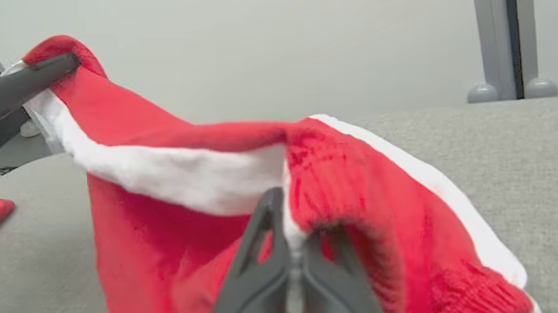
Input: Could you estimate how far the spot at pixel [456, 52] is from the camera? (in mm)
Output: 605
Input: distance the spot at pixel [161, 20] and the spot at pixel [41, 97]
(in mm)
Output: 537
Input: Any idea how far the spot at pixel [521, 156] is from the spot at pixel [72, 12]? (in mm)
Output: 823
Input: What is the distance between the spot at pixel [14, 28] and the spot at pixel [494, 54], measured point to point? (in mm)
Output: 883
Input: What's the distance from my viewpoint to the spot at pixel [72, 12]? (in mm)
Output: 862
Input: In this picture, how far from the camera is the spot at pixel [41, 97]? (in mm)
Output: 285
